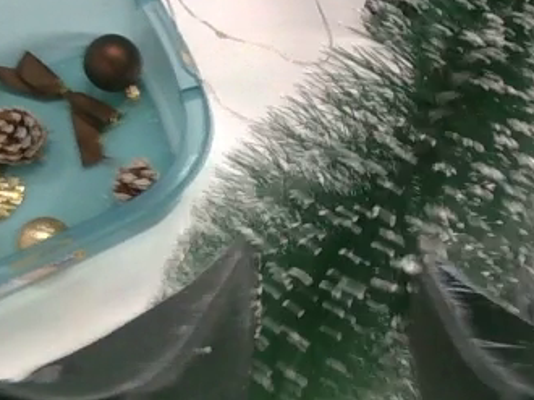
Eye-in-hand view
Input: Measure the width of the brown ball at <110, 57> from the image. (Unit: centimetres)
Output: 4.4 centimetres.
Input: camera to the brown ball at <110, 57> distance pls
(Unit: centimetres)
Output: 50.7 centimetres.
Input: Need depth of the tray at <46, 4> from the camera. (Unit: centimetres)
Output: 52.3 centimetres.
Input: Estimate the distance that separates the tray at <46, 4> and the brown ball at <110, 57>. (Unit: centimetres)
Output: 7.8 centimetres.
